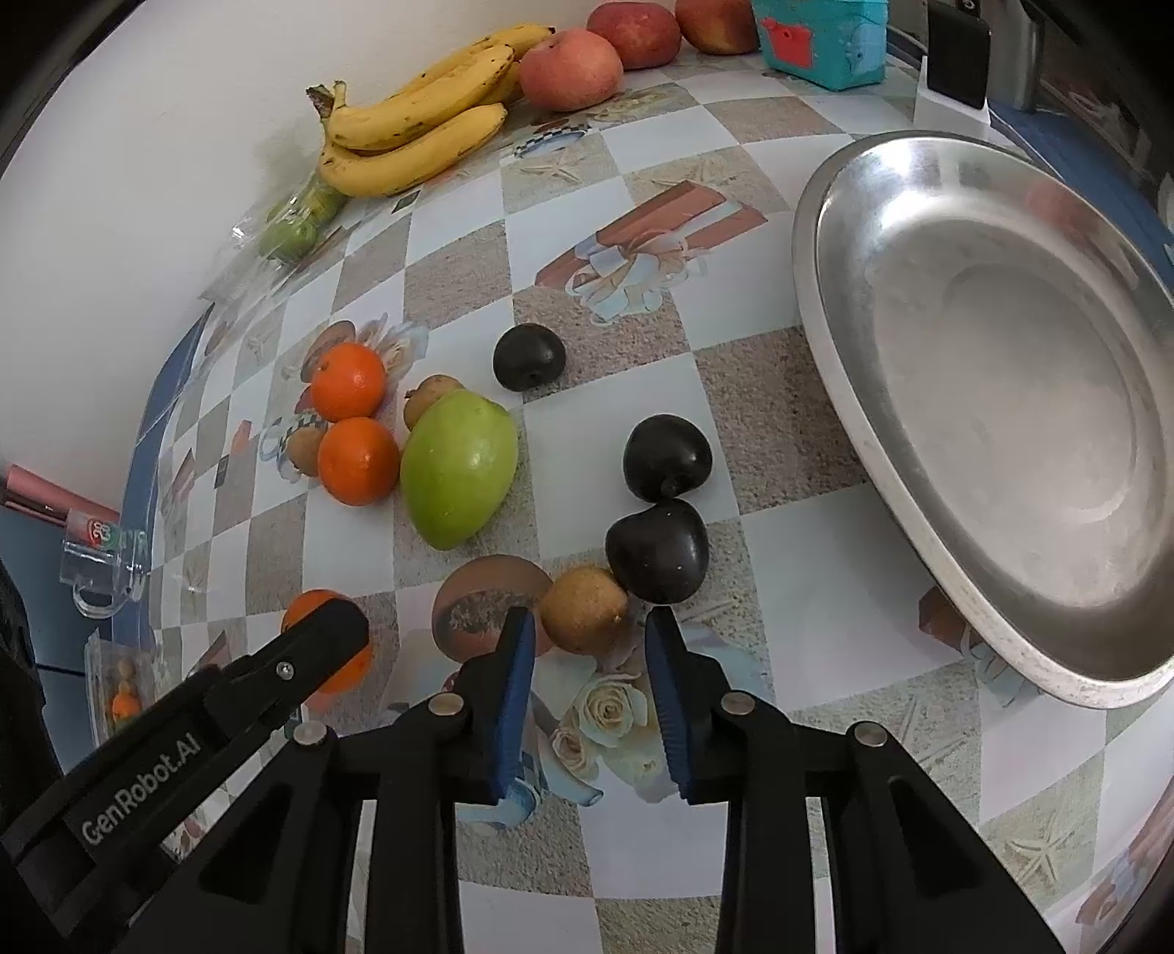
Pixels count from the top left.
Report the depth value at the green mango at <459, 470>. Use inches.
5.3
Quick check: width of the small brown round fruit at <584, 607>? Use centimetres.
2.4
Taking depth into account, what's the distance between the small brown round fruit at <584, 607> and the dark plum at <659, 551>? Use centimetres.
2.5
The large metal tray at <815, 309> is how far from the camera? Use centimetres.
10.4
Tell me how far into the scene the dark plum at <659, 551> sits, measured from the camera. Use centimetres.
11.6
